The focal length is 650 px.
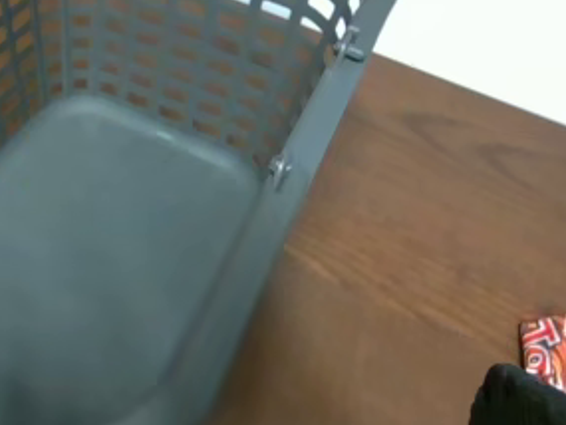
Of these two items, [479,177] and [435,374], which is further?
[479,177]

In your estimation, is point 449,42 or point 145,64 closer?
point 145,64

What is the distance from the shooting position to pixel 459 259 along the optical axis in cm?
63.1

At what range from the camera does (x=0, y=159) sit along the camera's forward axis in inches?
21.55

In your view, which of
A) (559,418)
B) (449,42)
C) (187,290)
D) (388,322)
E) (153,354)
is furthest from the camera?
(449,42)

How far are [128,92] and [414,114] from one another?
1.062 ft

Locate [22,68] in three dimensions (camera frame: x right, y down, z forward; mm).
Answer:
(-231, -128, 539)

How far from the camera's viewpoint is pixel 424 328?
1.885 feet

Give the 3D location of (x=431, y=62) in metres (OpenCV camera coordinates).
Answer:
(0.171, -0.179, 0.799)

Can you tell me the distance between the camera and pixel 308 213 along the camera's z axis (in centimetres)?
62.2

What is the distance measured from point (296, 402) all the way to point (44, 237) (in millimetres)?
239

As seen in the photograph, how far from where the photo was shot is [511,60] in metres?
0.765

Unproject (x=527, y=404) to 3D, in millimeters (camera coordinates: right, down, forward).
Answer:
(31, 25, 92)

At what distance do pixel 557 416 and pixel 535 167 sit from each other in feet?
2.271

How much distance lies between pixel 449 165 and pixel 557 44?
17.8 cm

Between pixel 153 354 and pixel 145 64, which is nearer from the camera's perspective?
pixel 153 354

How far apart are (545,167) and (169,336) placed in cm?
45.8

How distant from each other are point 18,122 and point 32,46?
0.239ft

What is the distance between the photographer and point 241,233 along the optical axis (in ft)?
0.836

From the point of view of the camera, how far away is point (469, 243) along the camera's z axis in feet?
2.121

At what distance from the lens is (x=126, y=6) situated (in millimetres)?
540

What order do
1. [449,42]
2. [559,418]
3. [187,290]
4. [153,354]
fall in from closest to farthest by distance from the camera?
1. [559,418]
2. [153,354]
3. [187,290]
4. [449,42]

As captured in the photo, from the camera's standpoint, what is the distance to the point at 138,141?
60.5 centimetres
